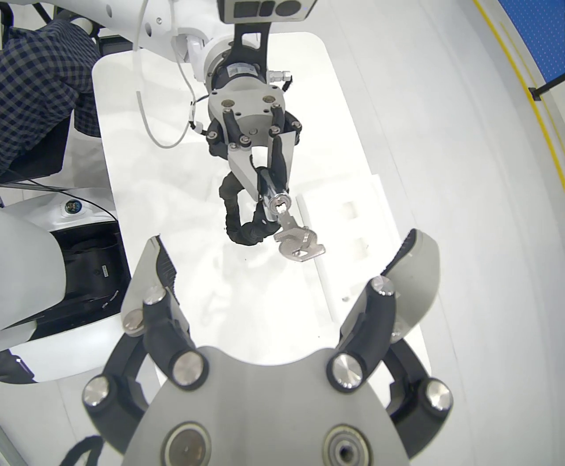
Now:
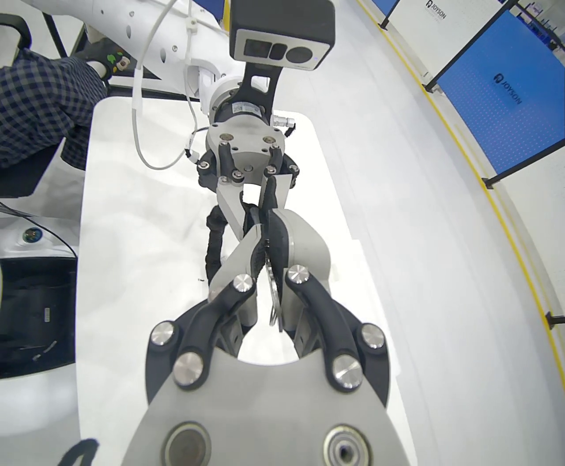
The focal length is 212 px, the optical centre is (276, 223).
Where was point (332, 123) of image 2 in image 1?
[350, 35]
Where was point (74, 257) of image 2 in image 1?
[115, 221]
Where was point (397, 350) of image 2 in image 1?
hidden
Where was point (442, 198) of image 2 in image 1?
[482, 116]
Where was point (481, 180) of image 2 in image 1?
[528, 90]
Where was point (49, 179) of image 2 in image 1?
[71, 151]
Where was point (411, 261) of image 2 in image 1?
[440, 190]
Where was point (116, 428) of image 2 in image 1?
hidden
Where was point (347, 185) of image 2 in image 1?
[370, 111]
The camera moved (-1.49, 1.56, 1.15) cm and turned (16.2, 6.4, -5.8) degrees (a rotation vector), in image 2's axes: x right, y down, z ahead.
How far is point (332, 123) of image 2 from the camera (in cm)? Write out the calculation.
In image 1: (350, 35)
Lens distortion: too large to triangulate
Depth by eye ~ 167.4 cm
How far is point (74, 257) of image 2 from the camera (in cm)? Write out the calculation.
In image 1: (115, 221)
Lens distortion: too large to triangulate
Depth by eye ~ 56.4 cm
